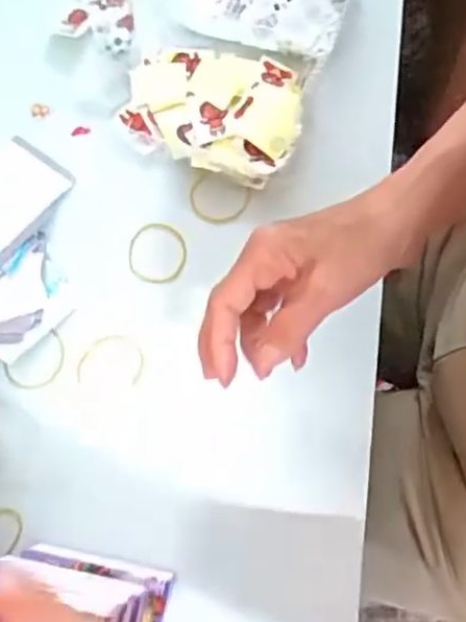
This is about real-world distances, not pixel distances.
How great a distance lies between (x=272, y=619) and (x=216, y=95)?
0.353 meters

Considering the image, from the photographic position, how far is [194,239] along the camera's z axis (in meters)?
0.468

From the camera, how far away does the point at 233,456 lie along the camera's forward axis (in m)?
0.428

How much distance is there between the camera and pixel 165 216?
47.2 cm

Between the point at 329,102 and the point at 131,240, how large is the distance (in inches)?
7.71

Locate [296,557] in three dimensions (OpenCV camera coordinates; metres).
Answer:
(0.041, 0.152, 0.417)

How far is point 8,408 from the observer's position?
1.486ft

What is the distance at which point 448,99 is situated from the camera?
0.685m

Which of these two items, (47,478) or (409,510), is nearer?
(47,478)

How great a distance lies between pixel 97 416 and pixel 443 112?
501 mm

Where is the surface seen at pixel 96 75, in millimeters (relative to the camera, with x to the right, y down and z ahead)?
(-104, -180, 499)

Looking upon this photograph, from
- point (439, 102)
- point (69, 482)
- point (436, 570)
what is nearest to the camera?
point (69, 482)

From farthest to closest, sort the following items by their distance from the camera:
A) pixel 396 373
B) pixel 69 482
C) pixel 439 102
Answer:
pixel 439 102, pixel 396 373, pixel 69 482

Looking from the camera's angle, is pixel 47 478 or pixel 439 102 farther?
pixel 439 102

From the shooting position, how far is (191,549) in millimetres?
424

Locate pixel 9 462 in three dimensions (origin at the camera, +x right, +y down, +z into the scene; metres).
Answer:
(-0.142, 0.097, 0.447)

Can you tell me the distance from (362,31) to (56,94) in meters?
0.239

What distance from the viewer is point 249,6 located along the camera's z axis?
499 mm

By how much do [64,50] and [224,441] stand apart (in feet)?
1.051

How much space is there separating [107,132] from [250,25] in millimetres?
139

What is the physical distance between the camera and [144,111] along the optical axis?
0.486 meters

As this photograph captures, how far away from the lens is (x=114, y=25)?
511 mm

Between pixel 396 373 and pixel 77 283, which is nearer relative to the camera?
pixel 77 283
